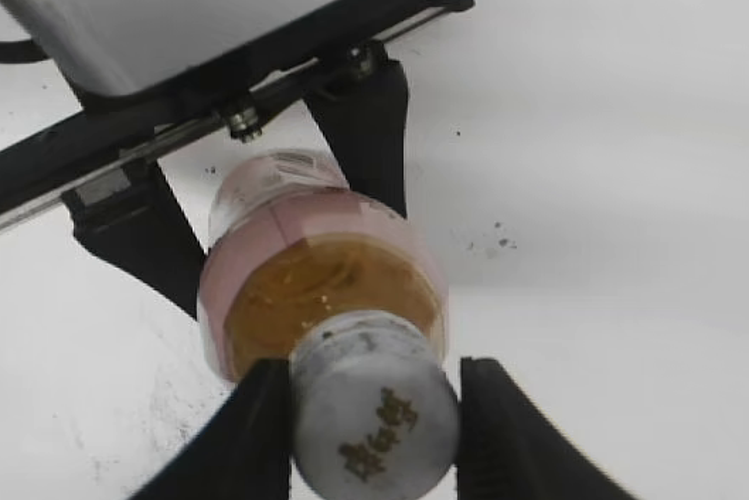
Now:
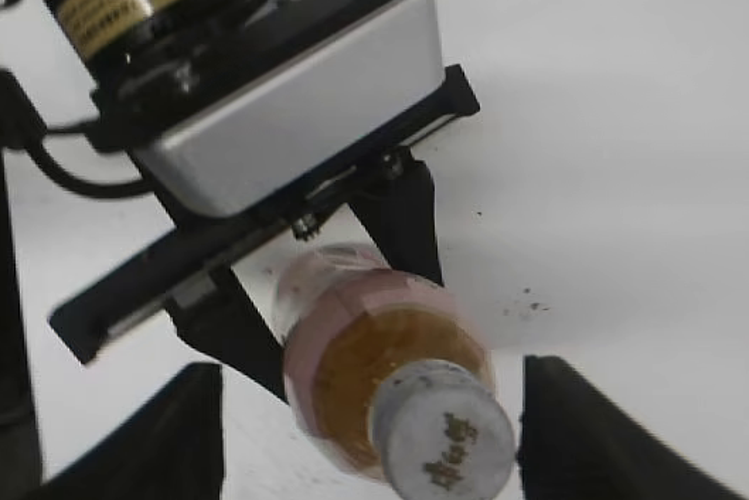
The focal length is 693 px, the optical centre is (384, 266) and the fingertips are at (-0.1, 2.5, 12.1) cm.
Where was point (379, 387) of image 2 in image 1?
[308, 333]
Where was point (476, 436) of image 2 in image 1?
[415, 423]
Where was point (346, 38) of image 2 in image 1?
out of view
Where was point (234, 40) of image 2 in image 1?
out of view
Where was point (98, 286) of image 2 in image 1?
out of view
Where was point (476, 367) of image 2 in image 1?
[428, 321]
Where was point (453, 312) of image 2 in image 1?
[410, 250]
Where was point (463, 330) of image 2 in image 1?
[419, 274]
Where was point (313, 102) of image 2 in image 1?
out of view
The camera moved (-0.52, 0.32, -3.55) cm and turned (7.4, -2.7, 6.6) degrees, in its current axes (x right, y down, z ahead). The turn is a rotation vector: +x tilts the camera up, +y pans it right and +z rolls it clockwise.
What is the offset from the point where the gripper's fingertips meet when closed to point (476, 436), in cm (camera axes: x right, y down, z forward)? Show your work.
Match in image 1: (415, 423)
Lens distortion: small
With the camera's turn undone = (415, 423) rotated by (-7.4, 2.7, -6.6) degrees = (474, 514)
Shift in y = 514 - 436 = 78 px
Pixels from centre = 514 - 266 = 248 px
Depth = (focal length × move down - pixels from centre × move ahead) / shift = (693 × 0.32 - 248 × (-3.55)) / 78 = (221.76 - (-880.4)) / 78 = 1102.16 / 78 = 14.1 cm
Right of the camera = (x - centre x) × depth / focal length = (476 - 384) × 14.1 / 693 = 1.9 cm
Down from the camera = (y - centre y) × depth / focal length = (436 - 266) × 14.1 / 693 = 3.5 cm
From the fingertips = (right, down, depth) - fingertips = (1.9, 3.5, 14.1) - (-0.1, 2.5, 12.1) = (2.0, 1.0, 2.0) cm
Between the fingers? maybe
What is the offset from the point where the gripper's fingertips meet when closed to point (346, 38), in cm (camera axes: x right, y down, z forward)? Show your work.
Match in image 1: out of view, so can't triangulate
Depth ≈ 14.9 cm
Right of the camera = (x - centre x) × depth / focal length = (346 - 384) × 14.9 / 693 = -0.8 cm
Down from the camera = (y - centre y) × depth / focal length = (38 - 266) × 14.9 / 693 = -4.9 cm
From the fingertips = (right, down, depth) - fingertips = (-0.8, -4.9, 14.9) - (-0.1, 2.5, 12.1) = (-0.7, -7.4, 2.8) cm
Between the fingers? no
